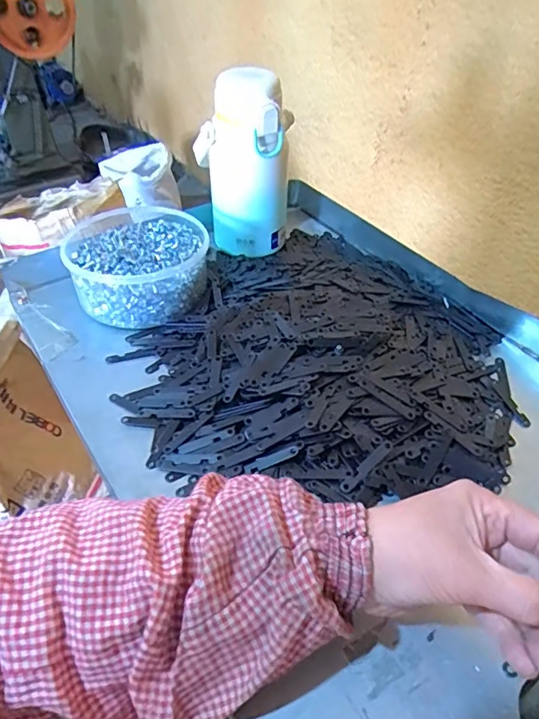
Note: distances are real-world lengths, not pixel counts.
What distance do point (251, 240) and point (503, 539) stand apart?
0.443m

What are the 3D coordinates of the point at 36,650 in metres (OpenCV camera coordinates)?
(-0.116, 0.145, 0.261)

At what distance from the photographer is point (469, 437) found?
1.370 ft

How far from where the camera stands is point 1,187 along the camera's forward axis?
2493mm

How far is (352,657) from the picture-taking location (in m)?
0.313

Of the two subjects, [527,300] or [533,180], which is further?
[527,300]

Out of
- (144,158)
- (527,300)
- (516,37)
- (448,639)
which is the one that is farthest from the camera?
(144,158)

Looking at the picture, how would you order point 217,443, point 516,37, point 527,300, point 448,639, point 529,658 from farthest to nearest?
point 527,300
point 516,37
point 217,443
point 448,639
point 529,658

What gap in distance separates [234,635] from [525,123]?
1281 millimetres

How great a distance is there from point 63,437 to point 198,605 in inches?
45.25

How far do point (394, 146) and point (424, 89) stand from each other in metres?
0.168

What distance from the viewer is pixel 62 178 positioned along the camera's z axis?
2.656 metres

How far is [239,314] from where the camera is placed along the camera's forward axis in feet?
1.683

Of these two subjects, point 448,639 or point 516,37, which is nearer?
point 448,639

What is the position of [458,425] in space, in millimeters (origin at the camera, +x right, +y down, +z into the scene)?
(153, 54, 424)

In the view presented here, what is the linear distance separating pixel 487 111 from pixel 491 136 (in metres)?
0.092

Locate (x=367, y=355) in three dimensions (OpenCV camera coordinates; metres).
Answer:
(0.088, -0.004, 0.466)

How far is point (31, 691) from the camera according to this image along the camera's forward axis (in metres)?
0.262

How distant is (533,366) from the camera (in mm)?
500

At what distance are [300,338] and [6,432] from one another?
1.025 m

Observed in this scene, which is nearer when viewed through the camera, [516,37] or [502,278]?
[516,37]

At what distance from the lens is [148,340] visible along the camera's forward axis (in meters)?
0.532

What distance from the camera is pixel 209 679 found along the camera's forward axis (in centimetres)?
26.9
